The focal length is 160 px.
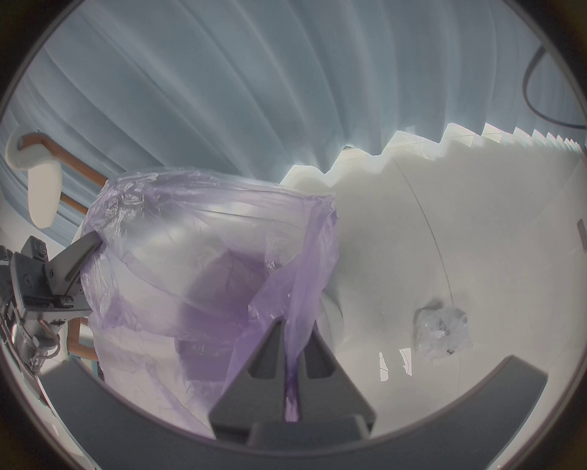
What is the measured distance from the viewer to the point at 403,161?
376 millimetres

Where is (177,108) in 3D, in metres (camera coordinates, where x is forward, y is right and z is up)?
(0.313, -0.330, 0.369)

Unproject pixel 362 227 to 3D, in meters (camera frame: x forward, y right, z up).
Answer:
(0.362, 0.172, 0.021)

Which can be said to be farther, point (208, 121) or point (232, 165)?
point (232, 165)

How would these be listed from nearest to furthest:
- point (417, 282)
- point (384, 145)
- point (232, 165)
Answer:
point (417, 282) → point (384, 145) → point (232, 165)

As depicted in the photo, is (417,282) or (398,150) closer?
(417,282)

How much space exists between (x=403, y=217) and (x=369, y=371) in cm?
34.2

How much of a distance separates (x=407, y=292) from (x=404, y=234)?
127 millimetres

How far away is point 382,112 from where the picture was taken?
0.290 meters

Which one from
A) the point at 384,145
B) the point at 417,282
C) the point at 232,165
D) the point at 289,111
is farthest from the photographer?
the point at 232,165

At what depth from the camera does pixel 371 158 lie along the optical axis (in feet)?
1.413

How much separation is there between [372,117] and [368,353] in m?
0.523

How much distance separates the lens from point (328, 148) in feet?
1.300

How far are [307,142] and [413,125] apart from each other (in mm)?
332

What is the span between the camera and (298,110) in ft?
0.957

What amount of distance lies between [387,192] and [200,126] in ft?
1.793

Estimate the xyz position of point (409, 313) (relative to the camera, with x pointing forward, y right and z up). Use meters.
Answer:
(0.247, 0.232, -0.151)

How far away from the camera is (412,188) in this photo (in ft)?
1.105

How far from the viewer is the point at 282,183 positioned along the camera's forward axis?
55.0 centimetres

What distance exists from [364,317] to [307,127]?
43.6cm

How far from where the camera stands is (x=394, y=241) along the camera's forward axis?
315mm

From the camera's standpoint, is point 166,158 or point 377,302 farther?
point 166,158

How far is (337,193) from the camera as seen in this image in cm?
43.4
